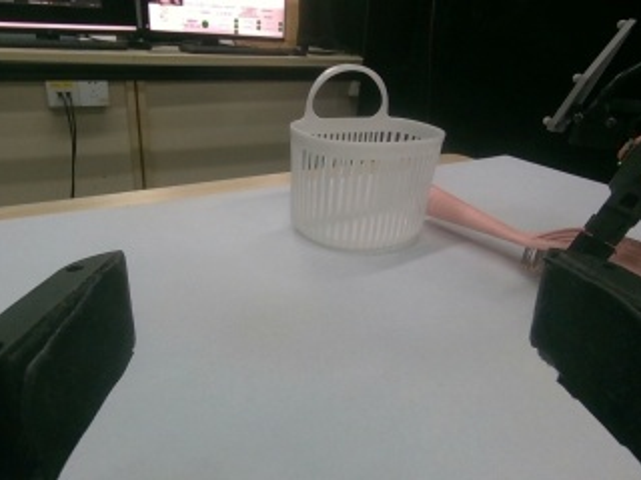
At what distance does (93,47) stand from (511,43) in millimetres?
1249

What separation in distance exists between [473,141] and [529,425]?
1238 mm

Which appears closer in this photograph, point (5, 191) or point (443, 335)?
point (443, 335)

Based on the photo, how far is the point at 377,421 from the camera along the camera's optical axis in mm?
210

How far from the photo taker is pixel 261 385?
223 millimetres

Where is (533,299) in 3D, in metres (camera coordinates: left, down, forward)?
(-0.155, 0.043, 0.328)

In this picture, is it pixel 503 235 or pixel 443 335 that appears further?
pixel 503 235

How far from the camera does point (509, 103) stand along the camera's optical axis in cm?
119.8

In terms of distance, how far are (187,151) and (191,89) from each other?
0.21 meters

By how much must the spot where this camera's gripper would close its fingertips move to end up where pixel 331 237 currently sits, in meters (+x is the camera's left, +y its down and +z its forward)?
(-0.007, -0.010, 0.251)

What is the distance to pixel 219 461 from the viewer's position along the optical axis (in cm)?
18.2

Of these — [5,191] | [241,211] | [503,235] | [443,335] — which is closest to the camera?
[443,335]

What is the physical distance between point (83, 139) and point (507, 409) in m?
1.41

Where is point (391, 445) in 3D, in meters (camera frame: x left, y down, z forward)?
(-0.032, 0.093, 0.199)

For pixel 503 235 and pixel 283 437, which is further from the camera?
pixel 503 235

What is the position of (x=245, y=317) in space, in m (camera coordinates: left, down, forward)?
(0.048, 0.049, 0.274)

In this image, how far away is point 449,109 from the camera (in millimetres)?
1424

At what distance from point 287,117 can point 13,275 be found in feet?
4.74

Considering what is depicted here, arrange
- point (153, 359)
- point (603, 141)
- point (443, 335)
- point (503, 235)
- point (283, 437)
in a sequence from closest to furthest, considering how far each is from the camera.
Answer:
point (283, 437), point (153, 359), point (443, 335), point (603, 141), point (503, 235)

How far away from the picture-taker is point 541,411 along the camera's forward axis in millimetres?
228

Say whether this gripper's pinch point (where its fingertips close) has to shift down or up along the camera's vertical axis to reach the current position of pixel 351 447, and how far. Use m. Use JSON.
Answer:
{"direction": "down", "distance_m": 0.085}

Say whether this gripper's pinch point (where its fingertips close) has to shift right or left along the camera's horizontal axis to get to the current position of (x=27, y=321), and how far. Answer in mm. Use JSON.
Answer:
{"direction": "left", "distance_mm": 45}

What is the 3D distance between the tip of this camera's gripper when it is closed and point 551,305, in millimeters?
51

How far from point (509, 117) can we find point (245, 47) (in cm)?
103.8

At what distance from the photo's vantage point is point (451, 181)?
0.57 metres

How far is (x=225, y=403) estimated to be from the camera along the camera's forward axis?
0.21 m

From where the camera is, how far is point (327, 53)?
1874 mm
